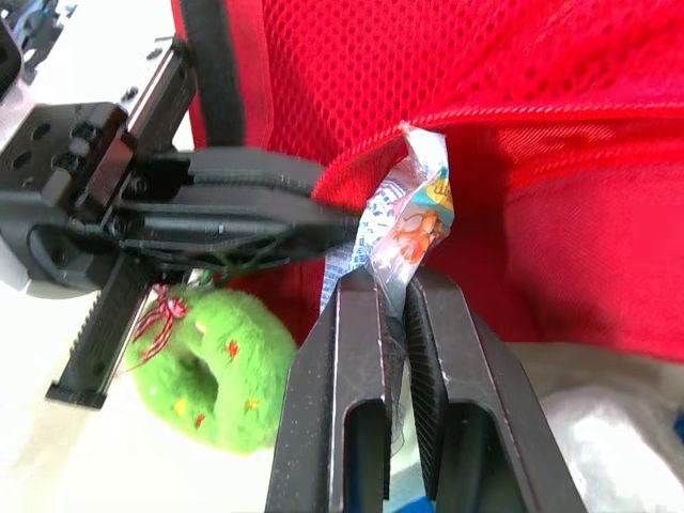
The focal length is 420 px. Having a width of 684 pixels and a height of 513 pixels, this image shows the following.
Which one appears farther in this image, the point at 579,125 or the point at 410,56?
the point at 410,56

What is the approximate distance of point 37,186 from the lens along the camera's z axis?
97mm

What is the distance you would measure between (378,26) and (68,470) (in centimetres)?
21.5

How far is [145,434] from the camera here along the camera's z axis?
0.155 m

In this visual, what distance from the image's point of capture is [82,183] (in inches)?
4.02

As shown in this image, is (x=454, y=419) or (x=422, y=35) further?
(x=422, y=35)

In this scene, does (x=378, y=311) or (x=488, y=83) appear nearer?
(x=378, y=311)

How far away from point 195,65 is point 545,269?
5.12 inches

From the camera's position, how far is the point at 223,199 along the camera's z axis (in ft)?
0.338

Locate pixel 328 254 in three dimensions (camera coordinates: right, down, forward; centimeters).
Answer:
(-0.4, -0.1, 11.3)

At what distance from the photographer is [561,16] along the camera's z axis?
0.291 feet

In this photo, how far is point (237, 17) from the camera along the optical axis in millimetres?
140

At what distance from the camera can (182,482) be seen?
0.450 ft

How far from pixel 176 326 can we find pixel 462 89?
0.354 feet

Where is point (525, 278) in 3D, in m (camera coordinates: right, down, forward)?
(0.043, 0.005, 0.099)

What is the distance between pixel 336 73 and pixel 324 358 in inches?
3.91

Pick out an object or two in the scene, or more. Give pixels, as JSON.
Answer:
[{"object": "small clear packet", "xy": [412, 220]}]

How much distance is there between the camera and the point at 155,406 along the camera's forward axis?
0.454ft
